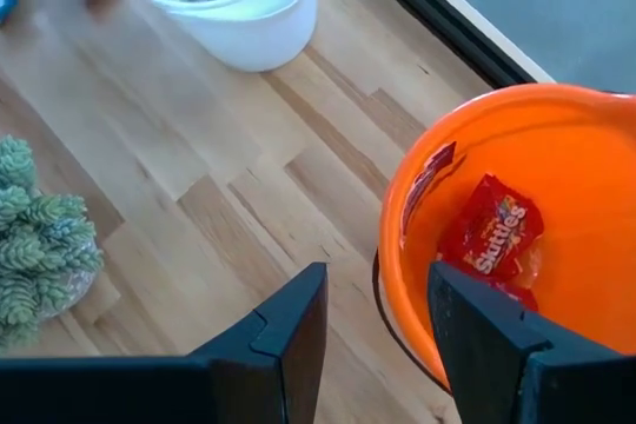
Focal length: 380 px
Measured sideways from the fingers, the position of the orange bucket @ (622,177) is 0.146 m to the right.
Along the gripper's pointing direction, the orange bucket @ (622,177) lies ahead of the fingertips by 0.114 m.
